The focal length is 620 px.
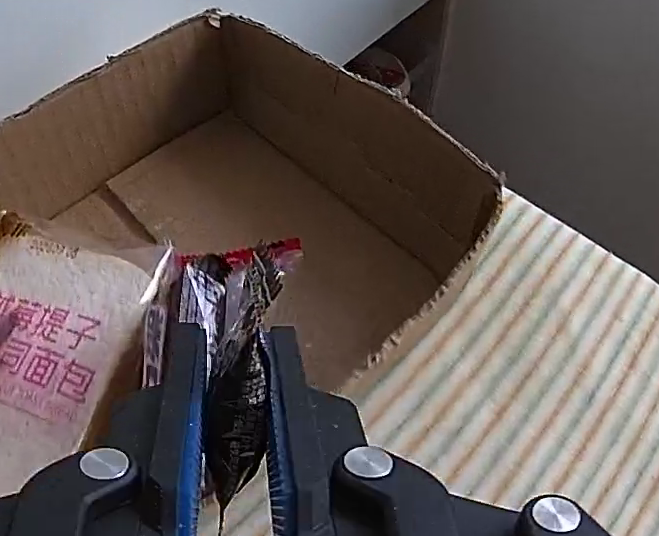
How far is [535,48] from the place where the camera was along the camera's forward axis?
2.208 feet

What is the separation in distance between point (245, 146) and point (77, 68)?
110 mm

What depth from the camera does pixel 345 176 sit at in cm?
27.7

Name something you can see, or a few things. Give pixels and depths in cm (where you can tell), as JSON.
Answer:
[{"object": "black snack packet", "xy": [240, 416]}, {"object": "striped cloth", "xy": [573, 406], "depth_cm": 23.4}, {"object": "wrapped bread slice", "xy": [23, 356], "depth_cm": 18.7}, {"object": "open cardboard box", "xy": [383, 146], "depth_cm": 25.1}]

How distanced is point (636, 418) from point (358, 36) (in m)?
0.423

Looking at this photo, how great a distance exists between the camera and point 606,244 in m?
0.788

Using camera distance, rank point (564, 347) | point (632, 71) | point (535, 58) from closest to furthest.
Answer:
1. point (564, 347)
2. point (632, 71)
3. point (535, 58)

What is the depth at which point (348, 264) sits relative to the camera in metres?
0.265

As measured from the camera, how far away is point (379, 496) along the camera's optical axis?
7.5cm

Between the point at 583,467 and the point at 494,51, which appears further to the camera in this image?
the point at 494,51

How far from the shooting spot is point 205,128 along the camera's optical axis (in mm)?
302

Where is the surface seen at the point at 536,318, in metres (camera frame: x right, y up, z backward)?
(0.090, -0.023, -0.256)

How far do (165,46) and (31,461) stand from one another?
0.187m

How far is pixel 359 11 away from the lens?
0.515 meters

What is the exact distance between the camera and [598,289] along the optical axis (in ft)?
0.867

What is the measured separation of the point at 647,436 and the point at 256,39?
0.245m

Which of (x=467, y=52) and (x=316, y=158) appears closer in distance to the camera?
(x=316, y=158)

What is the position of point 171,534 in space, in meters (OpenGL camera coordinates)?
(-0.018, -0.033, -0.069)
